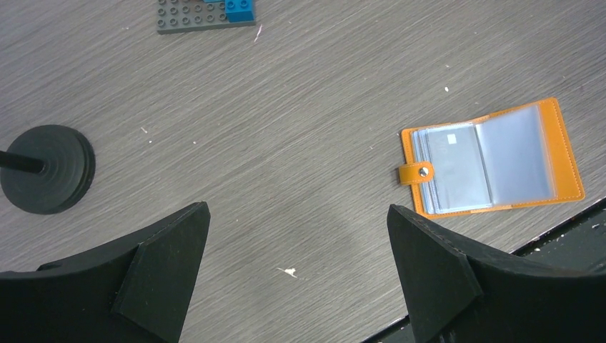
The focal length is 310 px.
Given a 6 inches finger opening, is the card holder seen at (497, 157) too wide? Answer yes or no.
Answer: no
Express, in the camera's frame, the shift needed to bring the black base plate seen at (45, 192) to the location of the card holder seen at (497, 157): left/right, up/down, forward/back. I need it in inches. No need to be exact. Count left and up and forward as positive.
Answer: -20, +2, -1
